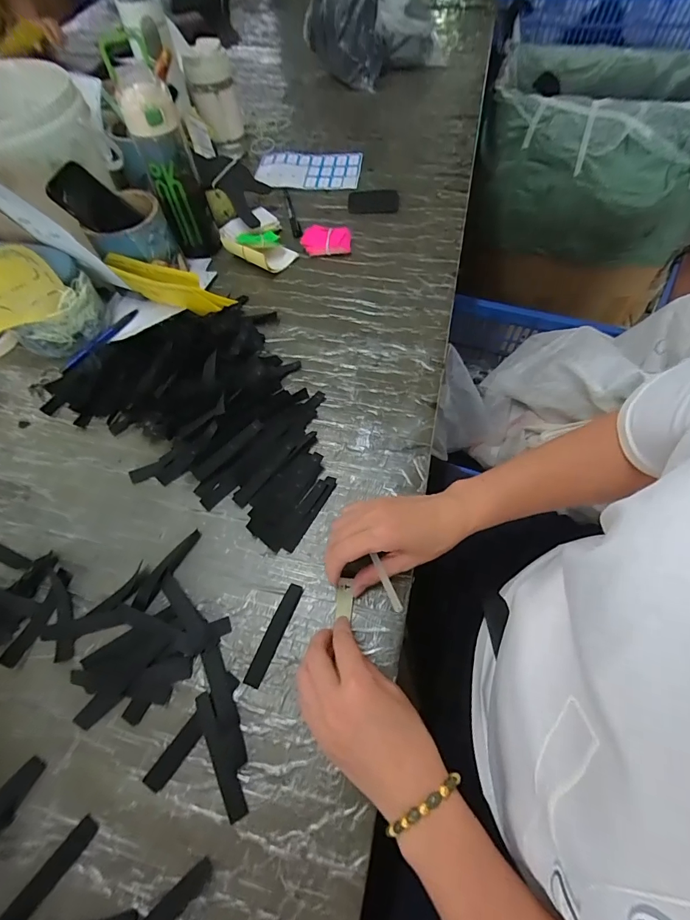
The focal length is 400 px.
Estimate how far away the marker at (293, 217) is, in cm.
71.1
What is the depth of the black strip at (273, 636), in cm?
37.1
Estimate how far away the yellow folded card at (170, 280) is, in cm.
56.5
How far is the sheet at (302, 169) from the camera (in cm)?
77.2
